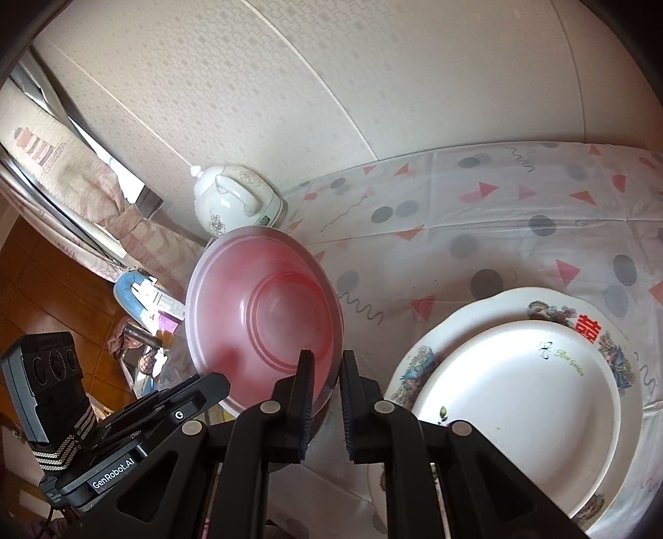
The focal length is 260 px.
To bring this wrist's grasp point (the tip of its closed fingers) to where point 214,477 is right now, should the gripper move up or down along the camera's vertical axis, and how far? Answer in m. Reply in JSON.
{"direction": "down", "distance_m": 0.022}

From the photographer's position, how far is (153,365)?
96.9 centimetres

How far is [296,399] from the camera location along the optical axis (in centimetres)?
8.3

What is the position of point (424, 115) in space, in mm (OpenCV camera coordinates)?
(149, -264, 300)

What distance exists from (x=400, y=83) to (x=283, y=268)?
1.073 feet

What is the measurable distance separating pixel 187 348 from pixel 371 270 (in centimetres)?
39.3

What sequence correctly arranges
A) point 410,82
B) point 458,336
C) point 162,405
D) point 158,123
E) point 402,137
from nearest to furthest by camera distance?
point 162,405 → point 458,336 → point 410,82 → point 402,137 → point 158,123

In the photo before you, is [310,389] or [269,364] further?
[269,364]

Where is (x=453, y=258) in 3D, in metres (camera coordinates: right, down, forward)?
(0.125, -0.030, 0.227)

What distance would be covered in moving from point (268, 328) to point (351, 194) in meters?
0.29

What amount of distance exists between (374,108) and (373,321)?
32.1 cm

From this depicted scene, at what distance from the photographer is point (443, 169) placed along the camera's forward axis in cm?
29.6

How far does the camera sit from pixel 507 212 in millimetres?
210

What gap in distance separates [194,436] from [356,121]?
0.44 m

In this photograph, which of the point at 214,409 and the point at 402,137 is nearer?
the point at 214,409

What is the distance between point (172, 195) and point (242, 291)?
26.90 inches

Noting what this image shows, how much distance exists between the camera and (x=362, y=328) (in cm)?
25.0

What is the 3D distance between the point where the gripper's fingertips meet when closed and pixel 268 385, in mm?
62

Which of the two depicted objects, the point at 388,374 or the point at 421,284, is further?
the point at 421,284

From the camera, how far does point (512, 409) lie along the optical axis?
12.5cm

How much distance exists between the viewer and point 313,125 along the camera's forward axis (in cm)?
37.3

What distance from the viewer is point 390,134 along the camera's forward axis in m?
0.35

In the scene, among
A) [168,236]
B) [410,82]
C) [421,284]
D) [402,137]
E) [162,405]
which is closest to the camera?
[162,405]

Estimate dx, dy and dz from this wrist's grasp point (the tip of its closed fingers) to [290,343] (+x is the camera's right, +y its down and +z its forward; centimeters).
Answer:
(-2.6, 0.1, 4.3)

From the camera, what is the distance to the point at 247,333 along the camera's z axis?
0.18 meters

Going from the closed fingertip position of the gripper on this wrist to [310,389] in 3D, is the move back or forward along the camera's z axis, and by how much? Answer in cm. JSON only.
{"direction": "back", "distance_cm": 3.5}

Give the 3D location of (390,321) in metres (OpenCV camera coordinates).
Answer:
(0.061, 0.030, 0.236)
